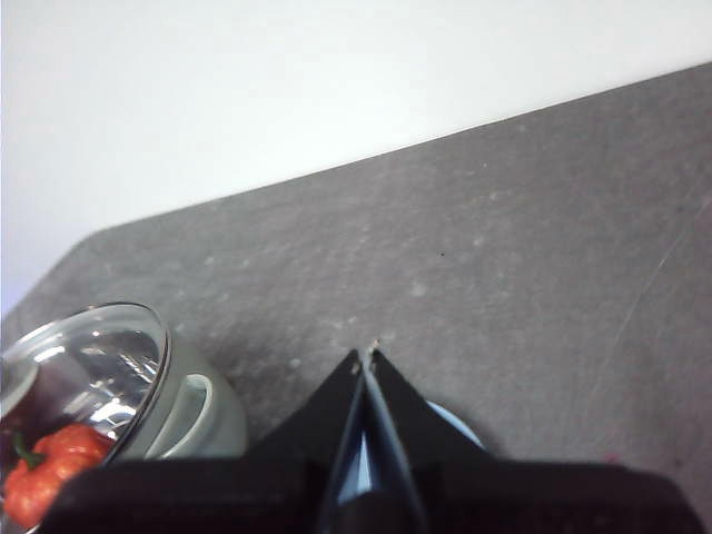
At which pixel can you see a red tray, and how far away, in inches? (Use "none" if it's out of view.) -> none
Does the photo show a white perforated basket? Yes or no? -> no
What three-part shift, in the hand's frame, reaches the lid seen at x=83, y=373? (Use "none" if it's out of view.) -> 9.9 inches left, 7.2 inches down and 10.8 inches forward
